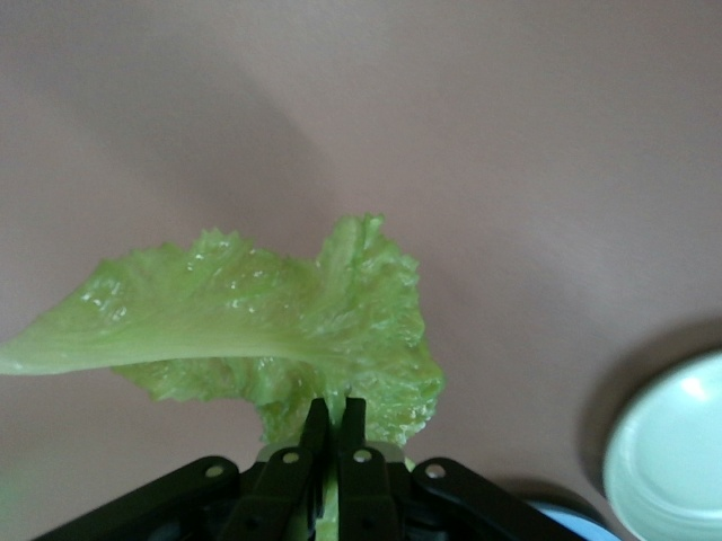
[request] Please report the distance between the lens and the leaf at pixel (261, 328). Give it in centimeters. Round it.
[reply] Estimated at 14 centimeters.
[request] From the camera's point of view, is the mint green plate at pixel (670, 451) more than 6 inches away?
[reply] Yes
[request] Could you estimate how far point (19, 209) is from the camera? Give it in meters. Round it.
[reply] About 0.32 meters from the camera.
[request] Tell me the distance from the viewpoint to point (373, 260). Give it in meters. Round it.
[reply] It's roughly 0.15 meters from the lens.
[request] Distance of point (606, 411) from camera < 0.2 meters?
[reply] No
